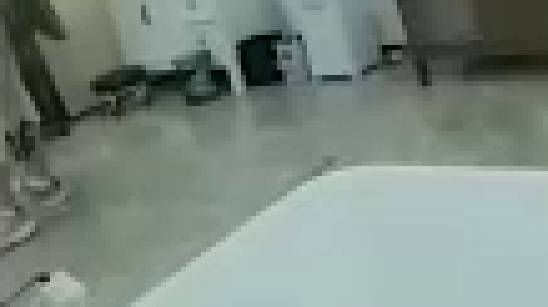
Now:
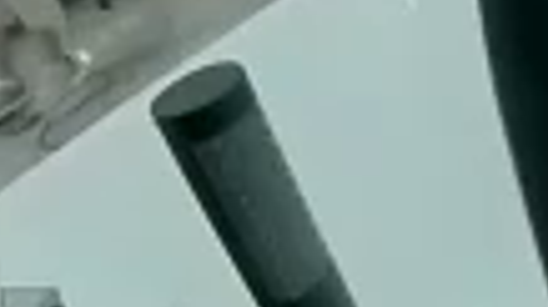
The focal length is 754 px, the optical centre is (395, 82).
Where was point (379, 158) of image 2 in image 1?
out of view
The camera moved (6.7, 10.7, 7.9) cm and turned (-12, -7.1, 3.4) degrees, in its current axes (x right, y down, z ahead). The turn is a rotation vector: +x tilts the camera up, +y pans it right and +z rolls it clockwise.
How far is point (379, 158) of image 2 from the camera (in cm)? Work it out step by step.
Match in image 1: out of view, so can't triangulate
Depth ≈ 96.8 cm
